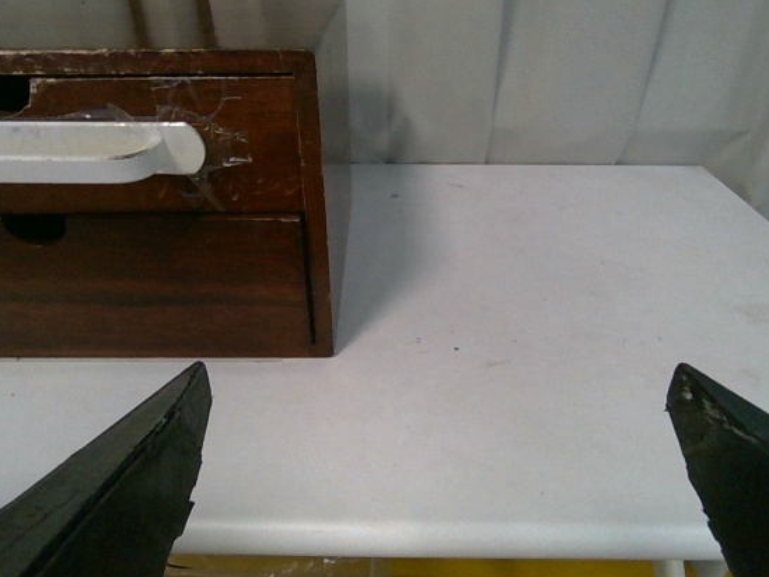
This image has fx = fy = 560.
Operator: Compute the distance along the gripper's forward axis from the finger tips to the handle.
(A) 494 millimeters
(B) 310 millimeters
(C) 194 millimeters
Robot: C
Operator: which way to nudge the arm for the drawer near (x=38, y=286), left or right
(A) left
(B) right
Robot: A
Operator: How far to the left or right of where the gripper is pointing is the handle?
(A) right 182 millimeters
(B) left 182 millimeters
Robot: B
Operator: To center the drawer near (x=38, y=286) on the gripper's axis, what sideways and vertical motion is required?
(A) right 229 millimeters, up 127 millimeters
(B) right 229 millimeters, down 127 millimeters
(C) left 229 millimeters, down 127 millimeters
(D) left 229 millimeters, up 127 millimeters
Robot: C
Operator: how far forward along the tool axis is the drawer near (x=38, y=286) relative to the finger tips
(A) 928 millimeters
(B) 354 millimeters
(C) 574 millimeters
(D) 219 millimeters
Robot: D
